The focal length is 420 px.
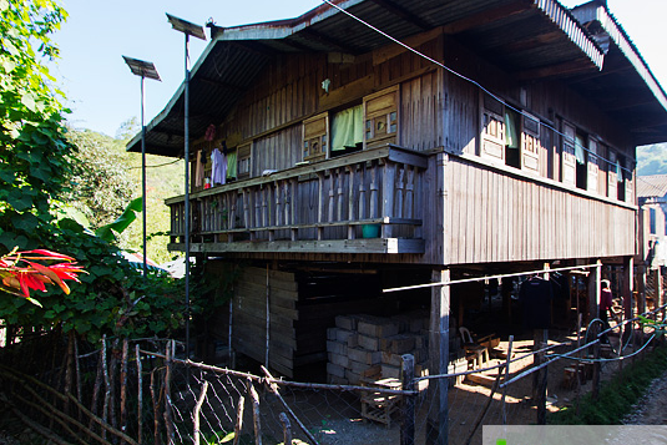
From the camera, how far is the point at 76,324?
655cm

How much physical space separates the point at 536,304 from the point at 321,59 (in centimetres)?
658

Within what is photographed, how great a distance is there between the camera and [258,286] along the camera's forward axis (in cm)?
1019

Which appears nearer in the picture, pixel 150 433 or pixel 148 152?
pixel 150 433

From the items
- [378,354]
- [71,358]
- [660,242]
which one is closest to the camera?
[71,358]

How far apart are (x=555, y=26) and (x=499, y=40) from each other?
0.90 meters

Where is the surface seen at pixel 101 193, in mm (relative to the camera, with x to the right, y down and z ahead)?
(-11978, -1535, 22296)

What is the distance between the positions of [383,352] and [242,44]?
23.3 ft

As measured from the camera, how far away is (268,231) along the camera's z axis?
8032 millimetres

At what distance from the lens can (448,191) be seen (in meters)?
5.71

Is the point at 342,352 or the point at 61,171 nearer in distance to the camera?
the point at 61,171

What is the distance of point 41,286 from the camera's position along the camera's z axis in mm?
2837

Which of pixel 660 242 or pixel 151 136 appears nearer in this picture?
pixel 151 136

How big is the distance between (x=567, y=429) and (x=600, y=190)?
720 centimetres

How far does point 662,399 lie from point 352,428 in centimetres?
672

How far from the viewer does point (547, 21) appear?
5621mm

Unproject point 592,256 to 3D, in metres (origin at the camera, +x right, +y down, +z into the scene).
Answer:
(6.36, 0.81, 9.92)

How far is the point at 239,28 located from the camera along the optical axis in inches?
337

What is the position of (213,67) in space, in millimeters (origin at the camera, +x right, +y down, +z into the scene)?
(-2927, -3818, 10287)

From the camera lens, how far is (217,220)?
9.83 meters

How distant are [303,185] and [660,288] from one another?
19.5m

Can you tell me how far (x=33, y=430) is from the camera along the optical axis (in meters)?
7.49

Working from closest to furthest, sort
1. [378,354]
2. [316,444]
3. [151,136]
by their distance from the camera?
[316,444]
[378,354]
[151,136]
